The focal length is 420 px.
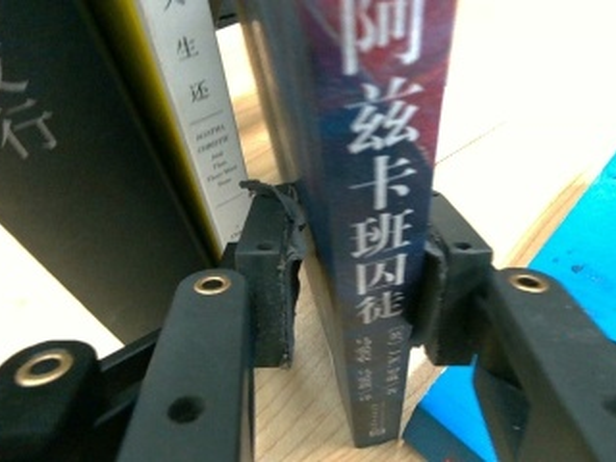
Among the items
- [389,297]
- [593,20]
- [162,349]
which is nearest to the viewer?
[162,349]

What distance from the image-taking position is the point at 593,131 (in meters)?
0.24

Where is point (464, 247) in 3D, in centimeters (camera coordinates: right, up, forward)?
(3.0, -0.3, 8.0)

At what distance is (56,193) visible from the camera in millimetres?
92

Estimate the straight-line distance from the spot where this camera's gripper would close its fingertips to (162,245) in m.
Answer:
0.05

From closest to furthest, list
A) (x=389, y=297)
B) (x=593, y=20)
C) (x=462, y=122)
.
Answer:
(x=389, y=297) < (x=462, y=122) < (x=593, y=20)

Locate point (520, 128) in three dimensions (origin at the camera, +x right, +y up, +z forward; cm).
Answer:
(12.8, 6.2, 24.7)

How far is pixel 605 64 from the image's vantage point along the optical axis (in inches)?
11.45

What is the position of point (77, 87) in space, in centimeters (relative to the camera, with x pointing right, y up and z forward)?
(-4.5, 2.8, 8.2)

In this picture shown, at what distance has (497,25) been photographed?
342 mm

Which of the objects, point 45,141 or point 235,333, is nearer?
point 235,333

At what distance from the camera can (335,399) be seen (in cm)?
14.8

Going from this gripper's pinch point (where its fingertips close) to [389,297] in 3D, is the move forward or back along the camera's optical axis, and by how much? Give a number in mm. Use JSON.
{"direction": "back", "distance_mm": 30}

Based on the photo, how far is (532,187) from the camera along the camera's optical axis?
0.21 m

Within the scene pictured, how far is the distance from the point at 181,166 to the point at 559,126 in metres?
0.23

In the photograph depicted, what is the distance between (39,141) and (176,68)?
32 mm

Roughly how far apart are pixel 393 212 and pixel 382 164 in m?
0.01

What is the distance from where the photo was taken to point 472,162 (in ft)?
0.75

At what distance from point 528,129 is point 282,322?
226 mm

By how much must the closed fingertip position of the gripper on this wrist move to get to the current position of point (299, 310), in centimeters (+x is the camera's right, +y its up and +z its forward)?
(-1.6, -2.7, 6.2)

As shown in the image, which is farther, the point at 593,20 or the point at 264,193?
the point at 593,20

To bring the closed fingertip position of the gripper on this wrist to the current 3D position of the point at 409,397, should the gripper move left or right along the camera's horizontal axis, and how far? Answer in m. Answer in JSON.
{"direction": "right", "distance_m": 0.023}

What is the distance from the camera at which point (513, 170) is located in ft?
0.73

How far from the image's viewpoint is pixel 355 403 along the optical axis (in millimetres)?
105

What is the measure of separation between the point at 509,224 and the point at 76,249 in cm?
18.1
